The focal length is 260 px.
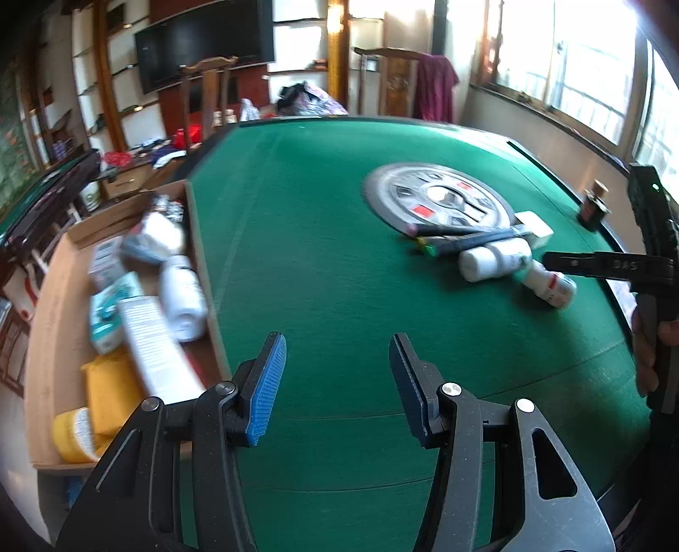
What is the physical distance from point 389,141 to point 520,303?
0.414 metres

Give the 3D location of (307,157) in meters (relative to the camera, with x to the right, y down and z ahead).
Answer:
(-0.049, -0.205, 0.412)

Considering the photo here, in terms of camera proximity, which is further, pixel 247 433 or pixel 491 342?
pixel 491 342

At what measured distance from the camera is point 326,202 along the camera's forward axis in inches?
12.22

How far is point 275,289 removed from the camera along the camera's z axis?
0.219 meters

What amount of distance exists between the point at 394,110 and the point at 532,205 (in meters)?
1.055

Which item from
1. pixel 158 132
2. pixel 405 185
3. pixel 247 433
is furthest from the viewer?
pixel 158 132

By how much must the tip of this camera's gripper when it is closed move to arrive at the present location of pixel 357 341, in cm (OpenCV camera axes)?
(1.6, 1.1, 5.6)

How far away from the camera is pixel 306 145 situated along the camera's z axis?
455mm

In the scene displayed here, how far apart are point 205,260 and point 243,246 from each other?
1.69 inches

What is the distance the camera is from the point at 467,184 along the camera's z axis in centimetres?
36.3

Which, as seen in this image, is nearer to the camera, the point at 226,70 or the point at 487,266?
the point at 487,266

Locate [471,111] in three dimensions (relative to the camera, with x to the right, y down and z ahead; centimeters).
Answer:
(108.5, -133.0, 157.9)

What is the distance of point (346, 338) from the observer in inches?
7.42

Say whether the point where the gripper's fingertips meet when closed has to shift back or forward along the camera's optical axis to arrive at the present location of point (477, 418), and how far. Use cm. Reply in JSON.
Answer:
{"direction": "back", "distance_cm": 7.1}

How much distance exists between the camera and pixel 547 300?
0.658 ft

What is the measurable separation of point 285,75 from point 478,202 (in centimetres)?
217.7

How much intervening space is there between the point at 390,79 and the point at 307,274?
1295 millimetres

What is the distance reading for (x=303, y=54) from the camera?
1545 mm

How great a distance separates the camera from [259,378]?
8.1cm

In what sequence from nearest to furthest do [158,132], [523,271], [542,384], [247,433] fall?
1. [247,433]
2. [542,384]
3. [523,271]
4. [158,132]

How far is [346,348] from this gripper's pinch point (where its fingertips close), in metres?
0.055

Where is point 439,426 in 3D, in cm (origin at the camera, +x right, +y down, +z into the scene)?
(3.0, 4.4, 6.4)

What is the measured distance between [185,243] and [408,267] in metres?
0.214

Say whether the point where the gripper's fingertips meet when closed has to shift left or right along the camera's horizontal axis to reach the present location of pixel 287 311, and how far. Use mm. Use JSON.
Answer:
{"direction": "left", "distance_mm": 39}

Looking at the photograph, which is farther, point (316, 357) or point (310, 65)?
point (310, 65)

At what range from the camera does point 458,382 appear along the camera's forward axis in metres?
0.162
